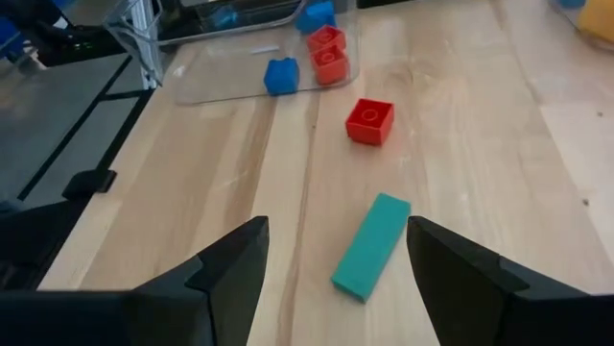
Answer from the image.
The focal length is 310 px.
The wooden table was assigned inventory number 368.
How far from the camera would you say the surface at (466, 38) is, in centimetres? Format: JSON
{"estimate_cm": 32.5}
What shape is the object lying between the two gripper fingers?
A long rectangular block
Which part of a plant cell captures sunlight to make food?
The chloroplast captures sunlight to make food in a plant cell.
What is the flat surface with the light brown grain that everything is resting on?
A wooden tabletop
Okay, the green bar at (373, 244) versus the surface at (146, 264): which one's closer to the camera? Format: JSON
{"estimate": "green bar at (373, 244)"}
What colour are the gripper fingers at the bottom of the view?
Black
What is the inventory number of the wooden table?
The wooden table's inventory number is 368.
